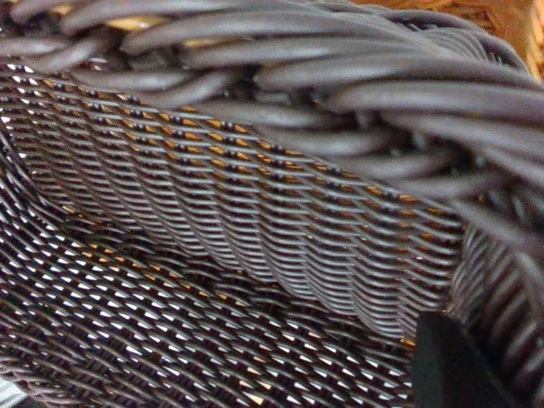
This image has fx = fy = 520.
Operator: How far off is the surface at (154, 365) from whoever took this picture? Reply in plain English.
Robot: The depth of the surface at (154, 365) is 25.6 centimeters.
